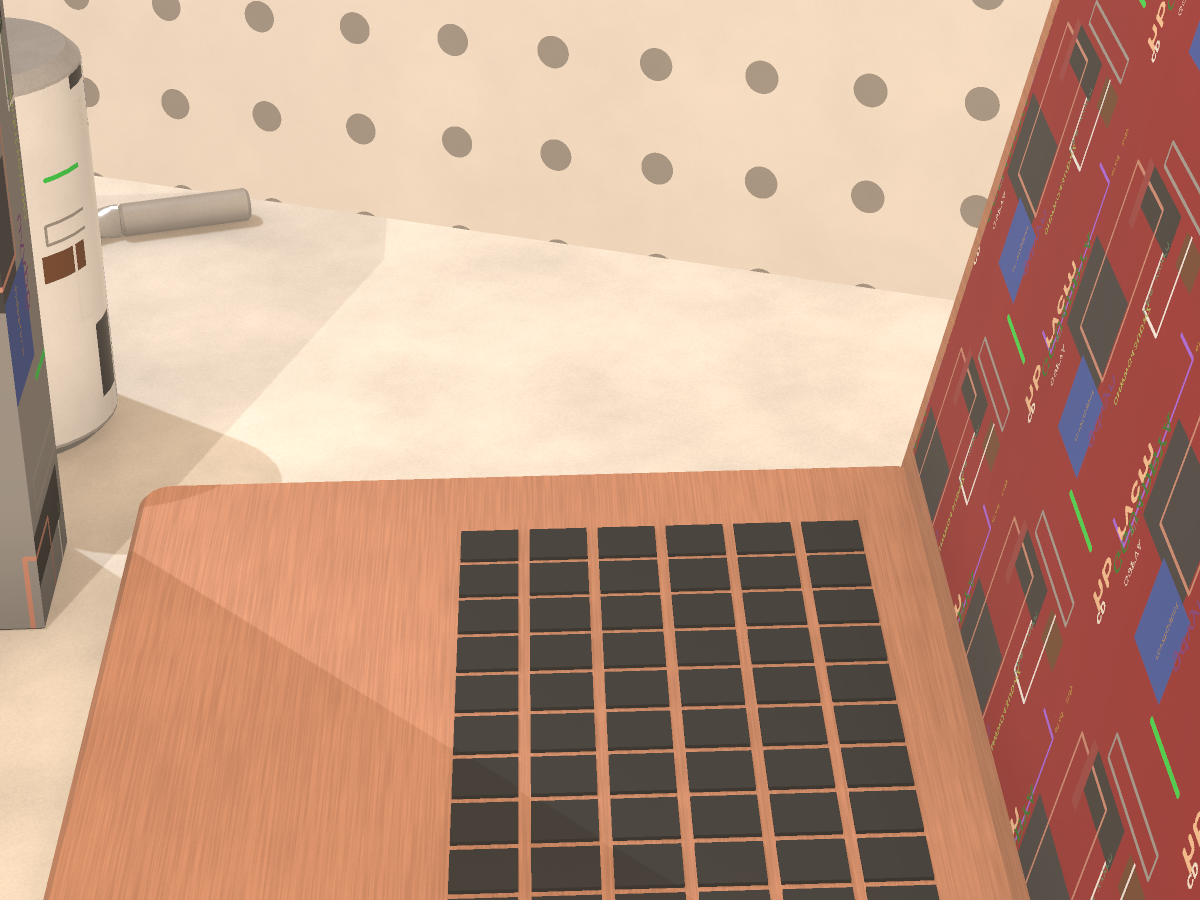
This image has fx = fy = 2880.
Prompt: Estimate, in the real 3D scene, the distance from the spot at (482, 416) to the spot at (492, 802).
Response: 23.0 centimetres

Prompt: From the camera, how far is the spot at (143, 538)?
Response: 80.7 centimetres

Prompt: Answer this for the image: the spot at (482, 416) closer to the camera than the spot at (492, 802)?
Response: no

